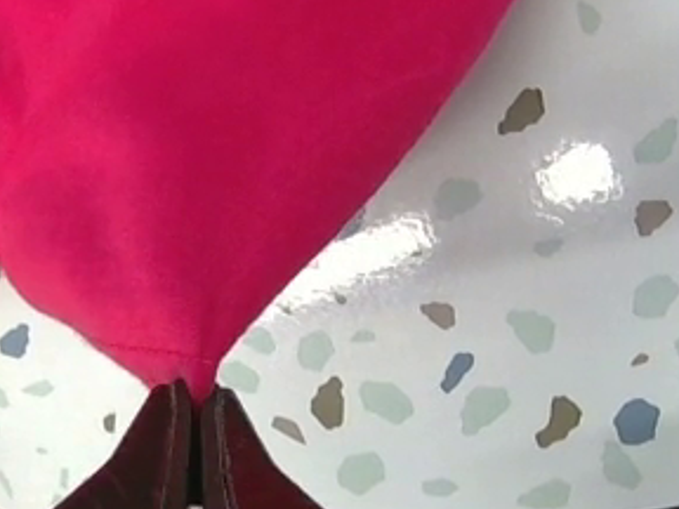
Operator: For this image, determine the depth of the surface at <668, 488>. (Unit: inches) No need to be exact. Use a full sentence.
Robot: The surface at <668, 488> has a depth from the camera of 12 in.
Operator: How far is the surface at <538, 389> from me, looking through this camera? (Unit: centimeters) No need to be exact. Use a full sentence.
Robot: In camera coordinates, the surface at <538, 389> has a depth of 29 cm.
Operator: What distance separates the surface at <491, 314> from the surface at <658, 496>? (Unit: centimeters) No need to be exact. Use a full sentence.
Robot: Going straight from the surface at <491, 314> to the surface at <658, 496> covers 8 cm.
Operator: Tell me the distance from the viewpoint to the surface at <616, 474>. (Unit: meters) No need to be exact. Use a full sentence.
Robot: From the viewpoint of this photo, the surface at <616, 474> is 0.30 m away.
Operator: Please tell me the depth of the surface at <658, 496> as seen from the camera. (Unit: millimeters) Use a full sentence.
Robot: Measured from the camera, the surface at <658, 496> is 294 mm away.
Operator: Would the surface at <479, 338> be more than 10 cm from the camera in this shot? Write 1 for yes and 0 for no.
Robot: 1
